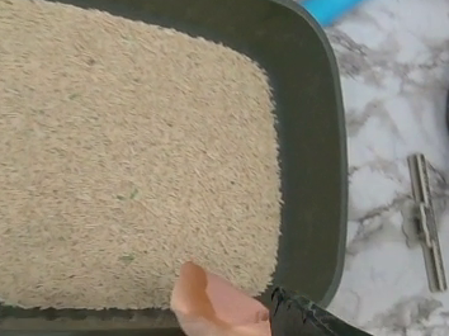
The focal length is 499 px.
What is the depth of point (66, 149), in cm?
35.3
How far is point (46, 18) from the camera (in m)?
0.355
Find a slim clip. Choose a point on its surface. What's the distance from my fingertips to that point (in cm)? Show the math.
Where the fingertips would meet: at (131, 298), depth ≈ 14.9 cm
Slim clip: at (426, 237), depth ≈ 50.4 cm
Forward = object depth − fingertip depth = 50.4 − 14.9 = 35.5 cm
Right of the fingertips ≈ 28.6 cm
Down from the fingertips ≈ -1.7 cm
Straight-line distance = √(forward² + right² + down²) = √(35.5² + 28.6² + (-1.7)²) = 45.6 cm
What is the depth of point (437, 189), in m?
0.541
